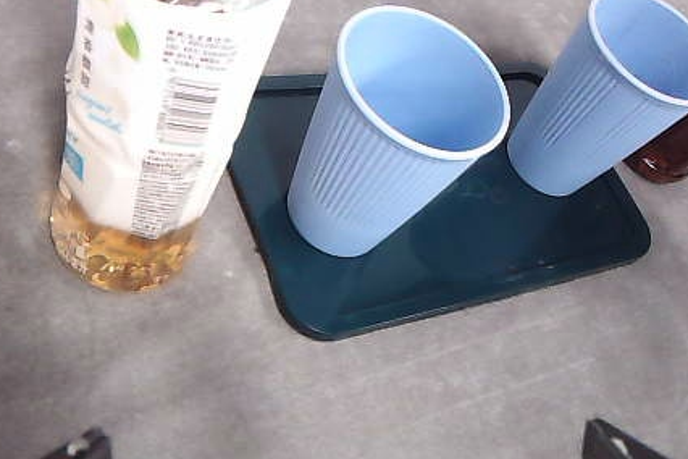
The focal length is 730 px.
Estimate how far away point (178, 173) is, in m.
0.26
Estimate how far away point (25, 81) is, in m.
0.37
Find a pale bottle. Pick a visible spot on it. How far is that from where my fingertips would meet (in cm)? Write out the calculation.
Where the fingertips would meet: pixel (354, 445), depth ≈ 12.3 cm
Pale bottle: pixel (168, 75), depth ≈ 22.0 cm
Ahead = object depth - fingertip depth = 22.0 - 12.3 = 9.7 cm
Right of the fingertips ≈ -5.5 cm
Down from the fingertips ≈ -8.8 cm
Total distance = √(ahead² + right² + down²) = √(9.7² + (-5.5)² + (-8.8)²) = 14.2 cm
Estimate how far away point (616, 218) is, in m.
0.48
